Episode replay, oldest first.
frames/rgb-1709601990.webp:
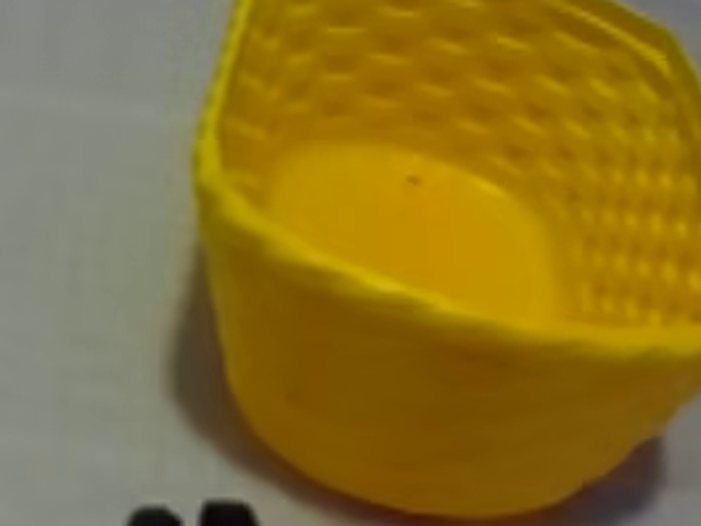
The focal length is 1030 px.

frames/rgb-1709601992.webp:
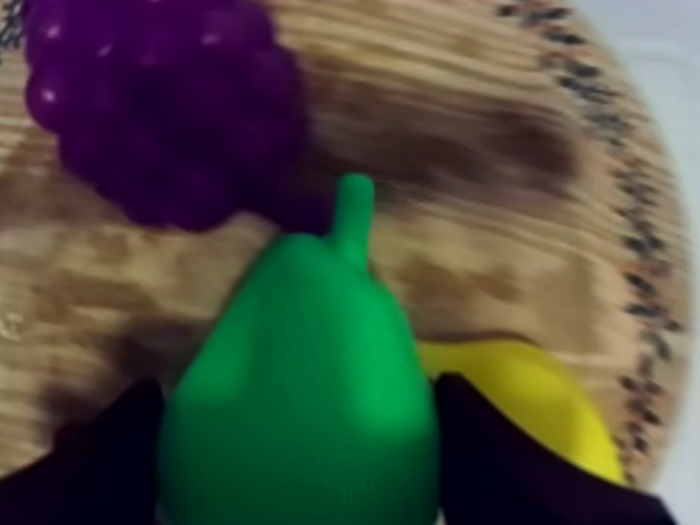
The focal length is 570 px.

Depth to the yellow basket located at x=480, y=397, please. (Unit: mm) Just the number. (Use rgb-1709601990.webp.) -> 265
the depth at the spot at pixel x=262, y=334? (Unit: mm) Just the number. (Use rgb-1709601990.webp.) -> 275
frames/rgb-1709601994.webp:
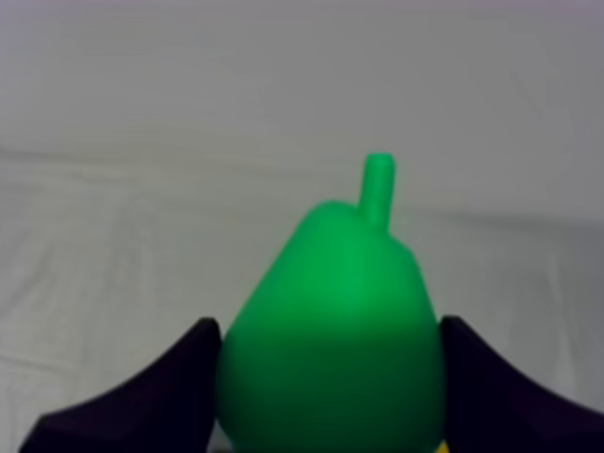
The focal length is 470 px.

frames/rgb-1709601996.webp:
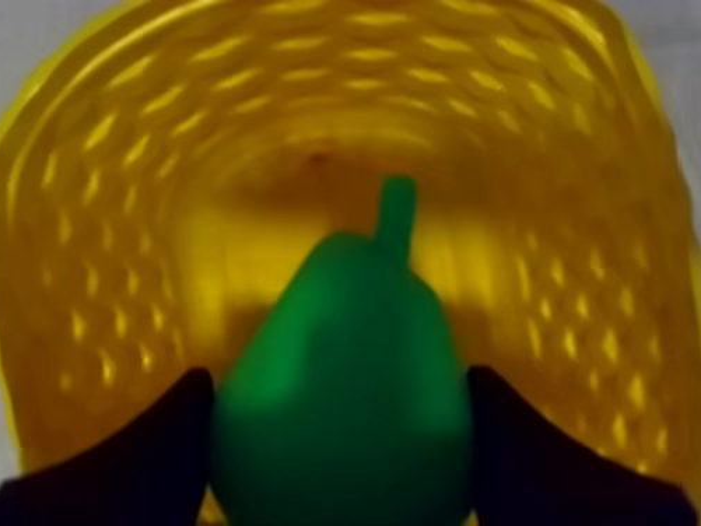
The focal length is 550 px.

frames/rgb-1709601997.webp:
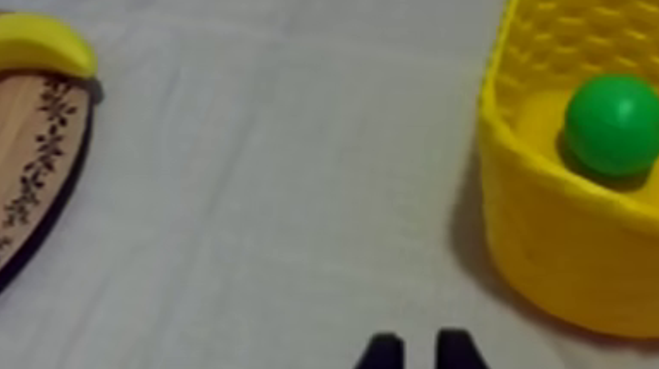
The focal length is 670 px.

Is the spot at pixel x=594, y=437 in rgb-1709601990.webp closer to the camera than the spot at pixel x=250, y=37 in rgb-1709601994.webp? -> yep
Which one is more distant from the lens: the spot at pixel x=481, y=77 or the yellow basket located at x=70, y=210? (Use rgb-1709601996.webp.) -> spot at pixel x=481, y=77
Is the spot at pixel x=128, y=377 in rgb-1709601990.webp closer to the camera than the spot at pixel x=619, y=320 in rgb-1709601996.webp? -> nope
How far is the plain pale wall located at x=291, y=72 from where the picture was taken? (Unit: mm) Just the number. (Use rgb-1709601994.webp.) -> 366
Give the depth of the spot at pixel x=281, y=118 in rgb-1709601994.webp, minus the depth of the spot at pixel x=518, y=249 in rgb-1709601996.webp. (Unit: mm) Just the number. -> 205
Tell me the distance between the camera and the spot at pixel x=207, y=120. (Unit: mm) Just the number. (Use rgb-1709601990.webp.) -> 272
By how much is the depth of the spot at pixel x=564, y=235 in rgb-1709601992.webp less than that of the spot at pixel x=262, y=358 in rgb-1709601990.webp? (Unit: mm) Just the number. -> 98
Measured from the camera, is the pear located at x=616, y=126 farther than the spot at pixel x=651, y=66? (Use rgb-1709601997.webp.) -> nope
